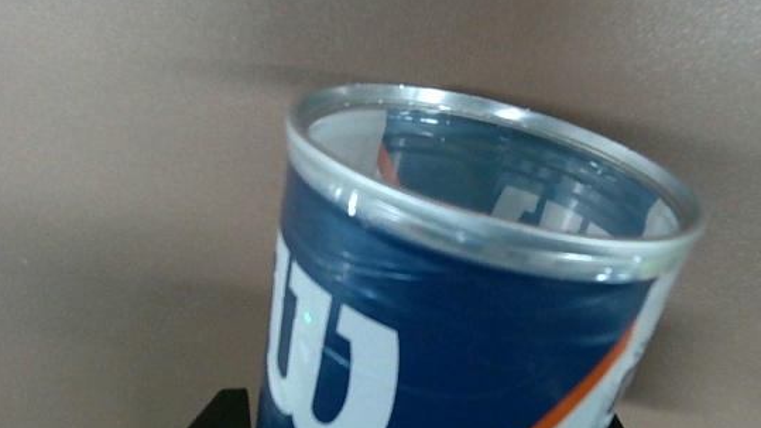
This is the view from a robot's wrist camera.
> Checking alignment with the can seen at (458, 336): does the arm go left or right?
right
